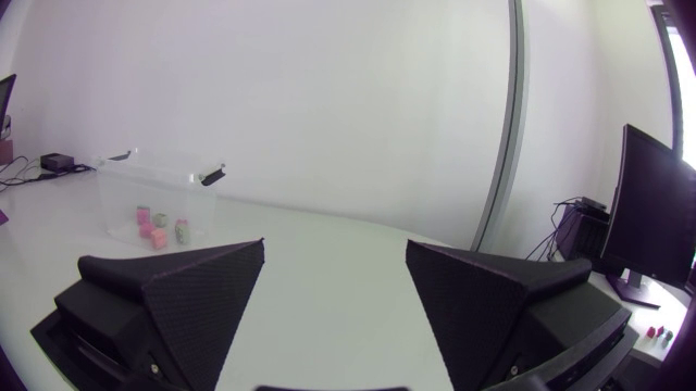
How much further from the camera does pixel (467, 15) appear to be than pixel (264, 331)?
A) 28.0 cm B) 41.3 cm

B

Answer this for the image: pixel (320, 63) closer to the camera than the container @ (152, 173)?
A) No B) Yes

A

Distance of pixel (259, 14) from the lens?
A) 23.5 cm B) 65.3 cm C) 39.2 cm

B

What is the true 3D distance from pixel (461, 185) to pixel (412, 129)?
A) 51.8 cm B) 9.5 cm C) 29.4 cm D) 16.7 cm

C

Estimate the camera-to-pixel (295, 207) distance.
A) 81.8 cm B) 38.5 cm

A

